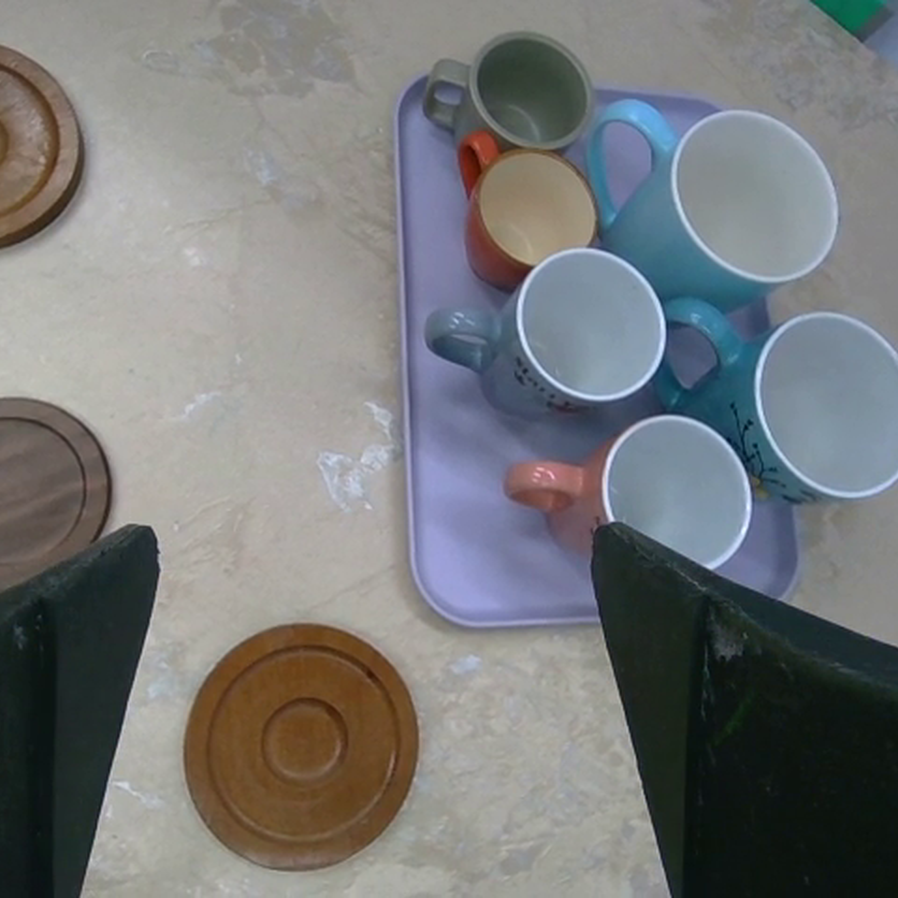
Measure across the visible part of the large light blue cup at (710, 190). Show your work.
True size ≈ 8.2 cm
Edges: (700, 296), (719, 113)
Apparent size = √((719 - 700)² + (296 - 113)²) = 184 px
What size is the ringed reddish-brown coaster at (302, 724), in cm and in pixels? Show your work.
True size ≈ 10.8 cm
Edges: (246, 857), (355, 638)
Apparent size = √((355 - 246)² + (857 - 638)²) = 245 px
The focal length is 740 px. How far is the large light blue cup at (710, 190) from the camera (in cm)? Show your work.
Distance from the camera = focal length × true size / apparent size = 740 × 8.2 / 184 = 33.0 cm
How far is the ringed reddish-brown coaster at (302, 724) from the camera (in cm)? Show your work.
Distance from the camera = focal length × true size / apparent size = 740 × 10.8 / 245 = 32.6 cm
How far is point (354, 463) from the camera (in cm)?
37.7
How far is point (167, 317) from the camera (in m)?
0.372
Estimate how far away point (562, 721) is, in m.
0.375
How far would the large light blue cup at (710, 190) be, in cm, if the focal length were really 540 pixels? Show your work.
Distance from the camera = focal length × true size / apparent size = 540 × 8.2 / 184 = 24.1 cm
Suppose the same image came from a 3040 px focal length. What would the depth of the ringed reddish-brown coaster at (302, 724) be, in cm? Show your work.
Distance from the camera = focal length × true size / apparent size = 3040 × 10.8 / 245 = 134.0 cm
